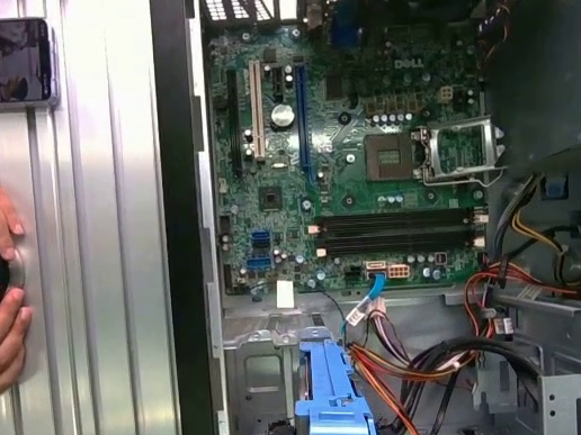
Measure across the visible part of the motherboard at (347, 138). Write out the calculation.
Actual size ≈ 22.9 cm
Edges: (343, 35), (354, 289)
Size in pixels = √((354 - 343)² + (289 - 35)²) = 254 px
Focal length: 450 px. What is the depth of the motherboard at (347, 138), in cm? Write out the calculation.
Depth = focal length · actual size / size in pixels = 450 · 22.9 / 254 = 40.6 cm
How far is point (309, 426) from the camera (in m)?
0.137
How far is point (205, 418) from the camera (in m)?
0.257
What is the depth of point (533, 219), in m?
0.416
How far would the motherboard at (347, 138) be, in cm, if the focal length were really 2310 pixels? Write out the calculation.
Depth = focal length · actual size / size in pixels = 2310 · 22.9 / 254 = 208.3 cm
